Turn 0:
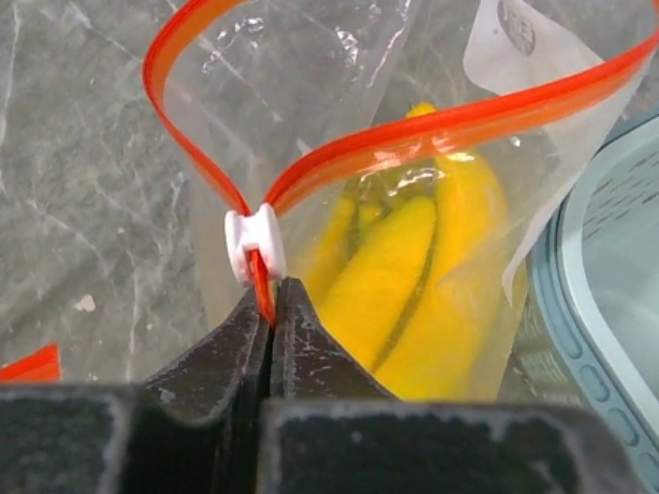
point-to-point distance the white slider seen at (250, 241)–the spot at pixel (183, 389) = 5.6 centimetres
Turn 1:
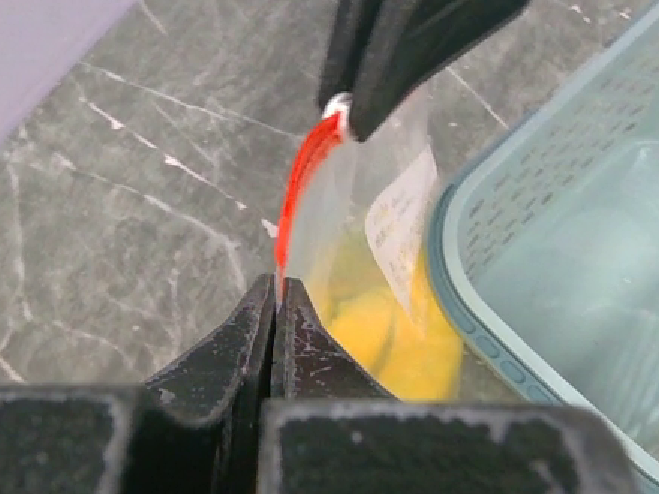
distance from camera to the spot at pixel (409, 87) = 20.3 centimetres
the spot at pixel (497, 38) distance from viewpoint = 53.1 centimetres
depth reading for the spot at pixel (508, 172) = 32.3 centimetres
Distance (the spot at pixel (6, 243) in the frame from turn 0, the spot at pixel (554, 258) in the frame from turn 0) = 35.4 centimetres
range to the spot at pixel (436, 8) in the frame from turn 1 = 18.4 centimetres
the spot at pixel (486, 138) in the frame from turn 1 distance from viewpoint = 49.8 centimetres
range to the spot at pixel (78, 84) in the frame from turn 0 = 42.5 centimetres
